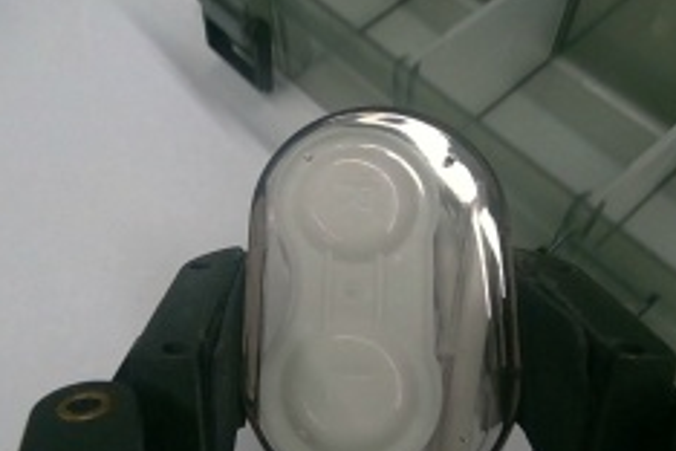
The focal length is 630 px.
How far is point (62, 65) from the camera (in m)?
0.199
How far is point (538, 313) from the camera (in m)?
0.083
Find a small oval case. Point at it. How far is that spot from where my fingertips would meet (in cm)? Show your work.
Where the fingertips would meet: pixel (375, 319), depth ≈ 11.2 cm
Small oval case: pixel (377, 307), depth ≈ 8.1 cm
Ahead = object depth − fingertip depth = 8.1 − 11.2 = -3.1 cm
Right of the fingertips ≈ -0.2 cm
Down from the fingertips ≈ -0.3 cm
Total distance = √(ahead² + right² + down²) = √((-3.1)² + (-0.2)² + (-0.3)²) = 3.1 cm
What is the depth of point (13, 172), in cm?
18.2
